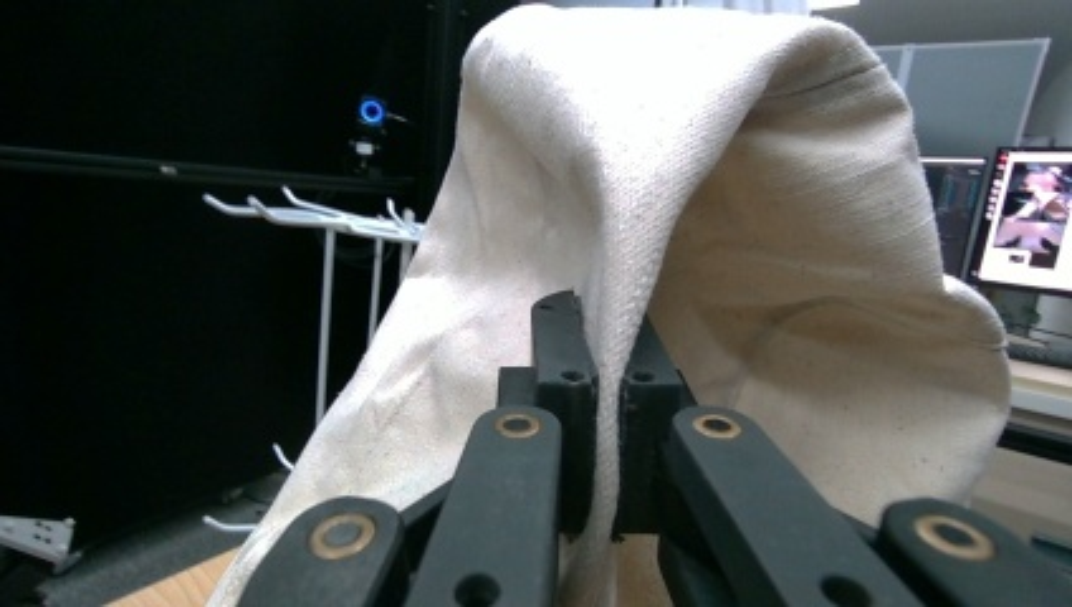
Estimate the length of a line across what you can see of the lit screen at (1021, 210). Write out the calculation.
Real span: about 33.3 cm
Edge pixels: (1021, 150), (1021, 287)
Span in pixels = 287 - 150 = 137 px
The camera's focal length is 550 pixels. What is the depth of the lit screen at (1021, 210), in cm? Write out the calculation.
Distance from the camera = focal length * real span / span in pixels = 550 * 33.3 / 137 = 133.7 cm
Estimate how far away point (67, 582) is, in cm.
137.4
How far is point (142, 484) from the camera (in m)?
1.385
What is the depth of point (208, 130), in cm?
127.1
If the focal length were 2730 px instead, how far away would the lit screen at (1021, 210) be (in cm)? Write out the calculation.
Distance from the camera = focal length * real span / span in pixels = 2730 * 33.3 / 137 = 663.6 cm
